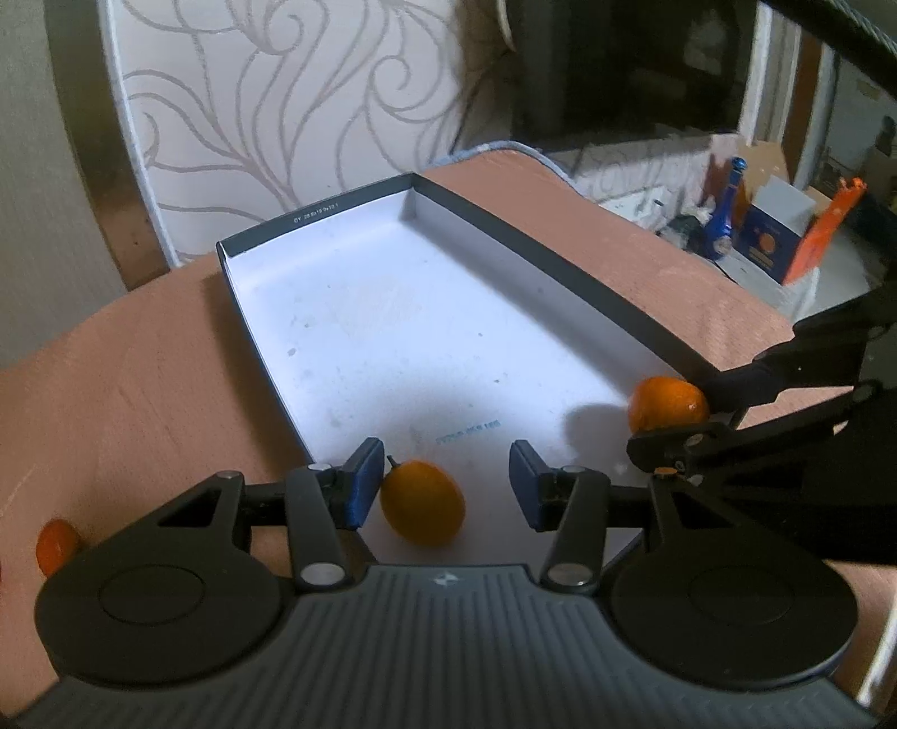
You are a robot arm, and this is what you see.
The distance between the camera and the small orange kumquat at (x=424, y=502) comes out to 14.0 cm.
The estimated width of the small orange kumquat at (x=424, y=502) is 3.4 cm.
